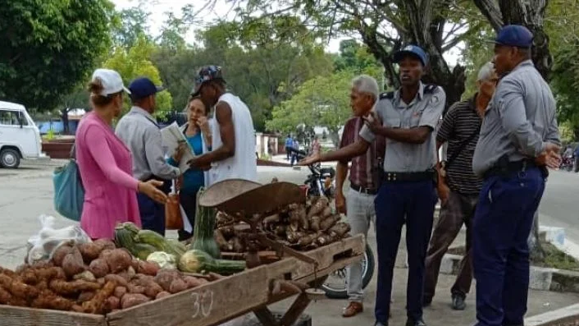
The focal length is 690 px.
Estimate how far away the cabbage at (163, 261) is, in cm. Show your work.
Endpoints: (146, 256), (176, 267)
Physical span ≈ 14.8 cm
Apparent span = √((176 - 146)² + (267 - 256)²) = 32 px
Distance = focal length × physical span / apparent span = 690 × 14.8 / 32 = 319.1 cm
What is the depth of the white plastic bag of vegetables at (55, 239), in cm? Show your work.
Endpoints: (24, 261), (86, 235)
Physical span ≈ 29.5 cm
Apparent span = √((86 - 24)² + (261 - 235)²) = 67 px
Distance = focal length × physical span / apparent span = 690 × 29.5 / 67 = 303.8 cm
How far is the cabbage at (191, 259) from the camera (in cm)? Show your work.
Endpoints: (178, 264), (202, 264)
Physical span ≈ 11.0 cm
Apparent span = 202 - 178 = 24 px
Distance = focal length × physical span / apparent span = 690 × 11.0 / 24 = 316.2 cm
